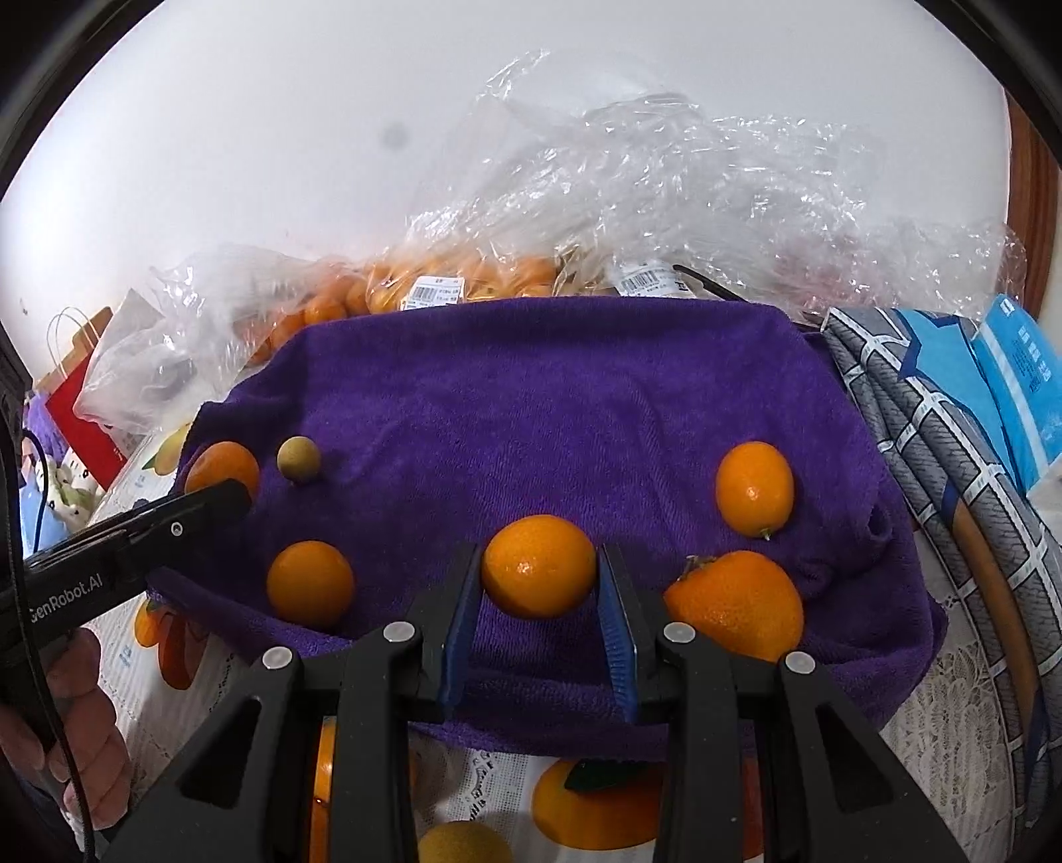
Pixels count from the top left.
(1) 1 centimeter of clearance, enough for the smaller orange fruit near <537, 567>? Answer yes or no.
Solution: No.
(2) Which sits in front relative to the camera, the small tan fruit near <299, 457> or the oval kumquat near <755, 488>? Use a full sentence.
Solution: Of the small tan fruit near <299, 457> and the oval kumquat near <755, 488>, the lower depth value goes to the oval kumquat.
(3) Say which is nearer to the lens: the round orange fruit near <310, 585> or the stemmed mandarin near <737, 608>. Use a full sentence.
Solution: Of the round orange fruit near <310, 585> and the stemmed mandarin near <737, 608>, the camera is closer to the stemmed mandarin.
